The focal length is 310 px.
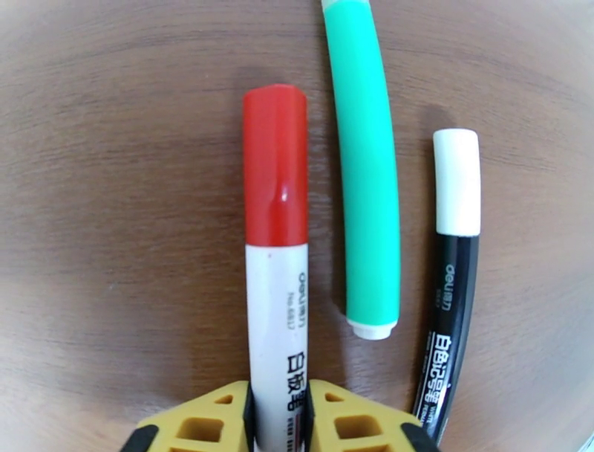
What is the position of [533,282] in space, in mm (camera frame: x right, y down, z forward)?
(112, 21, 102)

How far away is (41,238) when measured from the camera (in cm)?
7.7

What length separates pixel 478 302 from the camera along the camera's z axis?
0.321 feet

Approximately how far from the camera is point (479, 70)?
0.088 meters

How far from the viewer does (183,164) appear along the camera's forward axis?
8.0cm

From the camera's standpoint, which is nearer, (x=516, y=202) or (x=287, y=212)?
(x=287, y=212)

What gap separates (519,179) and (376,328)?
8.6cm

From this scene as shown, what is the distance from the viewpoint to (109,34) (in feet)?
0.236

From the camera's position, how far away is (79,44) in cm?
7.1

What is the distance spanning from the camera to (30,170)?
0.241 feet

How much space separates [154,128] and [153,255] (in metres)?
0.035

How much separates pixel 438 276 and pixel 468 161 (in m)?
0.036

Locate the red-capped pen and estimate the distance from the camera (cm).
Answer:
(276, 245), 7.0 cm

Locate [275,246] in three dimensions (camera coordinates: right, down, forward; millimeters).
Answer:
(-1, 2, 70)

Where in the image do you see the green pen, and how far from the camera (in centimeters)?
(366,186), 7.5 centimeters

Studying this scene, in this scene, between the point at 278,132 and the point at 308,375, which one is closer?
the point at 278,132

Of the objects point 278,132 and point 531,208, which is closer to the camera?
point 278,132

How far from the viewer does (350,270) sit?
0.081 m

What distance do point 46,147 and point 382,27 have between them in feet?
0.381
